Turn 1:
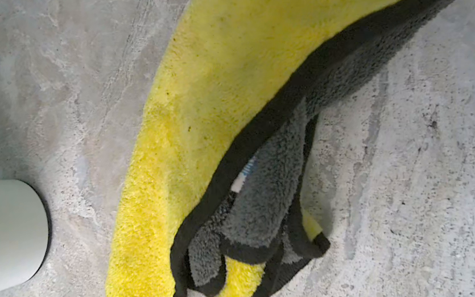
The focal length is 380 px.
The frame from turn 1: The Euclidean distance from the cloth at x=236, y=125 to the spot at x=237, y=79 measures 17 millimetres.
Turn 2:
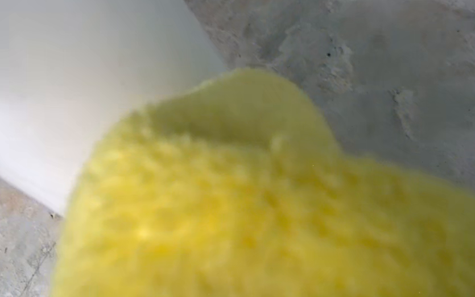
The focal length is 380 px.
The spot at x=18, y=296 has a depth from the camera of 251 millimetres.
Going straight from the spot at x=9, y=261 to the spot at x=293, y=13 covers 251 millimetres.
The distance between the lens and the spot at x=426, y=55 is 198 millimetres.
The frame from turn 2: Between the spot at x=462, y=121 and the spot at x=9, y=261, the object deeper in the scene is the spot at x=9, y=261.
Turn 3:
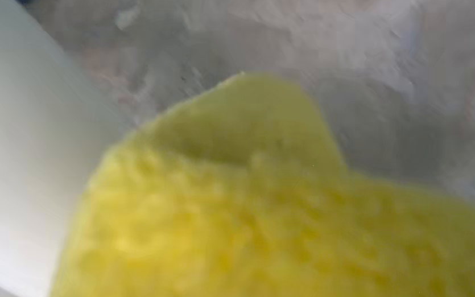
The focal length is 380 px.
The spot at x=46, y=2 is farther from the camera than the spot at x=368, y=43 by 96 millimetres.
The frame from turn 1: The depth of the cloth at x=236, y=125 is 147 millimetres.
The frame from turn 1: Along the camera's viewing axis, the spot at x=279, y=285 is 196 millimetres out.
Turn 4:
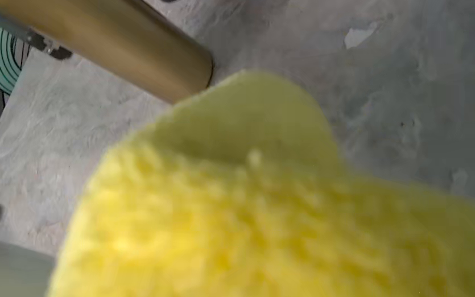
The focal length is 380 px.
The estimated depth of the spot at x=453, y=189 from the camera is 240 millimetres.
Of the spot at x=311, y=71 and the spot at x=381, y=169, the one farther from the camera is the spot at x=311, y=71.
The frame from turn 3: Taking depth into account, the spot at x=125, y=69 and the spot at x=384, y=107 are 164 millimetres apart.
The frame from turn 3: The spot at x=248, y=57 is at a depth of 229 millimetres.
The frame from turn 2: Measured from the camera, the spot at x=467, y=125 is 183 millimetres away.
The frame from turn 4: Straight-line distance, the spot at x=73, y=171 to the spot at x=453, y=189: 388 millimetres.
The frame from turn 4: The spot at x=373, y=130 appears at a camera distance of 274 millimetres.
